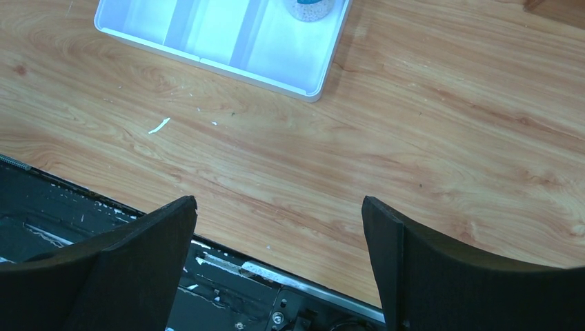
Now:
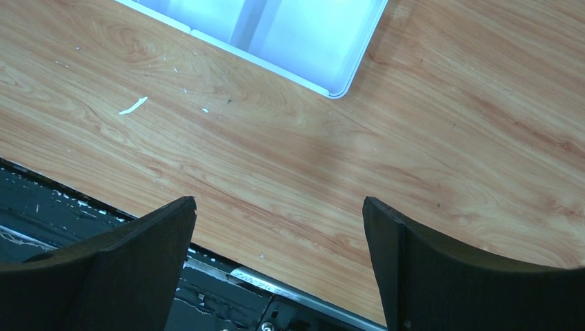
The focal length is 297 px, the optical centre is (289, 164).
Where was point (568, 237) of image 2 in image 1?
[551, 205]
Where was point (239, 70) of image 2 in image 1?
[239, 89]
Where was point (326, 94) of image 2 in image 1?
[304, 94]
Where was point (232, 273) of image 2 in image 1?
[243, 266]
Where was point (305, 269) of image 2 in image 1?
[308, 257]
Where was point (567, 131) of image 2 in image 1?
[521, 108]
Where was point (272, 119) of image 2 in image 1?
[267, 125]
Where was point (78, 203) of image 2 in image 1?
[115, 210]
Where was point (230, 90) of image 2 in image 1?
[233, 105]
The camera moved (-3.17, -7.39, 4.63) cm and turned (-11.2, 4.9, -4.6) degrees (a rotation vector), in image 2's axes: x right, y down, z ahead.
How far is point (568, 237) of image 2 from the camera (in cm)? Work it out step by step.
Same point in image 1: (551, 205)
Lens distortion: small
Without the rotation = (551, 205) rotated by (11.2, -4.9, 4.6) degrees = (504, 164)
Parallax in y = 164 - 237 = -73 px
Pixels from centre = 164 - 164 = 0 px
Depth = (focal length * move down - pixels from centre * move ahead) / parallax = (297 * (-7.39) - 0 * 4.63) / (-73) = (-2194.83 - 0) / (-73) = -2194.83 / (-73) = 30.1 cm
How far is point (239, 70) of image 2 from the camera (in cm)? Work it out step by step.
Same point in image 1: (239, 89)
Lens distortion: small
Without the rotation = (239, 89) rotated by (11.2, -4.9, 4.6) degrees = (217, 16)
Parallax in y = 16 - 70 = -54 px
Pixels from centre = 16 - 164 = -148 px
Depth = (focal length * move down - pixels from centre * move ahead) / parallax = (297 * (-7.39) - (-148) * 4.63) / (-54) = (-2194.83 - (-685.24)) / (-54) = -1509.59 / (-54) = 28.0 cm
